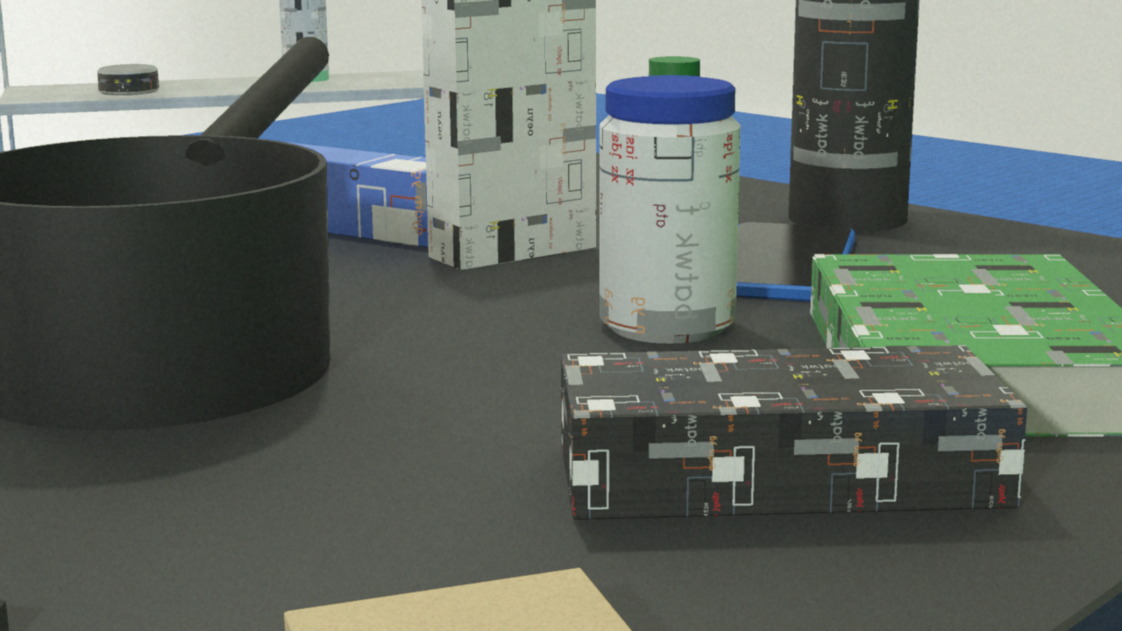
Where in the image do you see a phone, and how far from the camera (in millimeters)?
(784, 258), 920 millimeters

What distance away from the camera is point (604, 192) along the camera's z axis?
0.788 m

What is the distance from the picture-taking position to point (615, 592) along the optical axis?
0.529 meters

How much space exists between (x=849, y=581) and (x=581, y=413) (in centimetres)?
11.0

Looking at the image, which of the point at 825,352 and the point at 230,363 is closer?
the point at 825,352

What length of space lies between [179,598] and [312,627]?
0.292ft

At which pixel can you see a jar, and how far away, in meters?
(669, 208), 0.768 meters

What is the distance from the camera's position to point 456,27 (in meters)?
0.892

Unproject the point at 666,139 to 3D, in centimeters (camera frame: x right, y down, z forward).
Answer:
(4.9, -8.2, 75.9)

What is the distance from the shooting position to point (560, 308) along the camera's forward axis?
854 mm

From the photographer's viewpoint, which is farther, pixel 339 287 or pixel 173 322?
pixel 339 287

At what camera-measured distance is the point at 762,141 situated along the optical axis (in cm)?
555.4

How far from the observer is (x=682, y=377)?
0.615m

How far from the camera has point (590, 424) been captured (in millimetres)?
575

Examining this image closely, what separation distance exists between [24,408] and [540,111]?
0.364 m

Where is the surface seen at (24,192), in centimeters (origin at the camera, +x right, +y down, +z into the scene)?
(-25.7, -5.9, 78.2)

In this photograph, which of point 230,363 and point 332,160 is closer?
point 230,363

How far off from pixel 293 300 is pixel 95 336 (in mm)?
86

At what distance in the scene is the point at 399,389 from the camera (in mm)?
727
